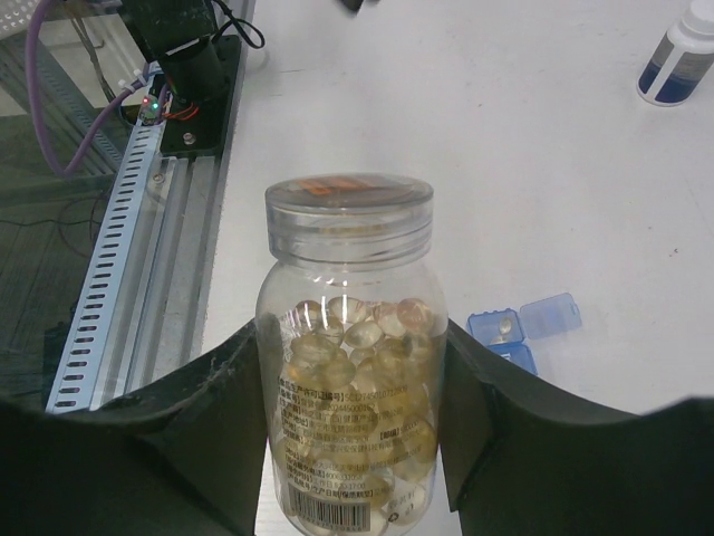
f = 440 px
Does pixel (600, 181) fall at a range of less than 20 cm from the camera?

No

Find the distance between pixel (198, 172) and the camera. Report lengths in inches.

Approx. 18.2 in

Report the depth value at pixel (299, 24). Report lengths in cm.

Approx. 56.5 cm

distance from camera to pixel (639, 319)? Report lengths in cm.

Approx. 34.4 cm

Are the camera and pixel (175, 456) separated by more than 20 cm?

No

